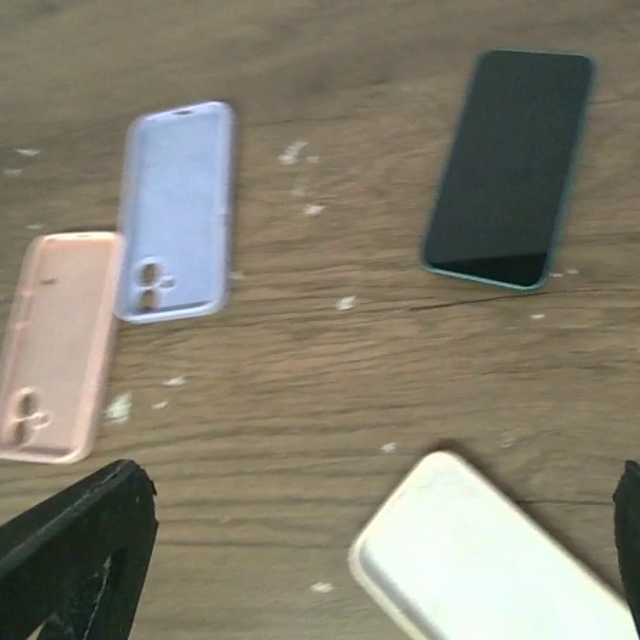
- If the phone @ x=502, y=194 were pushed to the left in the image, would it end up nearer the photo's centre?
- yes
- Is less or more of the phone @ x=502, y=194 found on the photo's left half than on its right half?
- less
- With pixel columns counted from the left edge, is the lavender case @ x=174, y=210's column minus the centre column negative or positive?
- negative
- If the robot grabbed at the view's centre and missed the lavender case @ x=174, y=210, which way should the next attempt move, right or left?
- left
